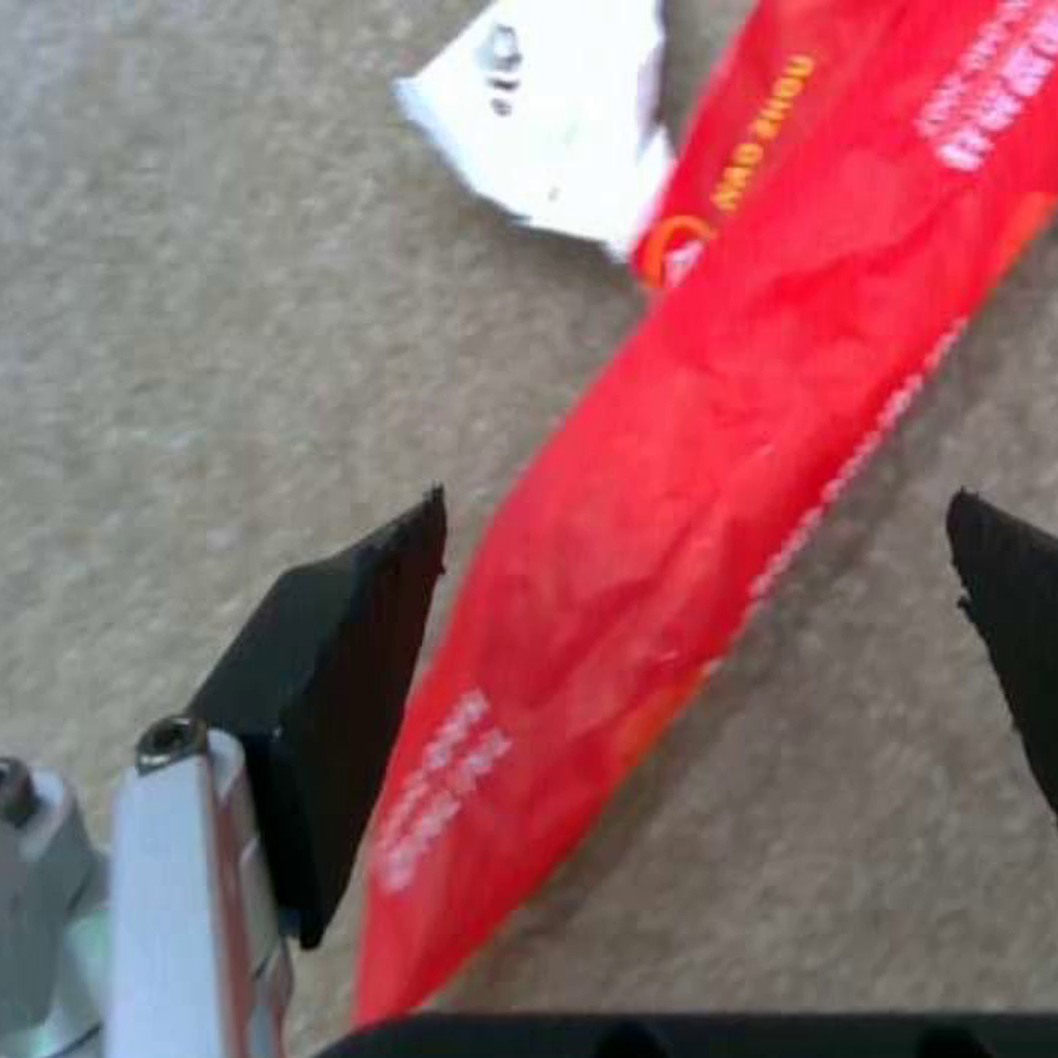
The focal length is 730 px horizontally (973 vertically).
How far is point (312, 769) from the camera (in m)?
0.086
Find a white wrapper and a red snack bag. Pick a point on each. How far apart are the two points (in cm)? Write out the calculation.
White wrapper: pixel (534, 102), depth ≈ 18.3 cm
Red snack bag: pixel (684, 481), depth ≈ 14.4 cm
Gap across the image ≈ 8.2 cm
Depth gap = 18.3 - 14.4 = 3.9 cm
Distance = sqrt(gap across the image^2 + depth gap^2) = sqrt(8.2^2 + 3.9^2) = 9.1 cm
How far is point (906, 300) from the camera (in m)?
0.143
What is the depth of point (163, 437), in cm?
21.2
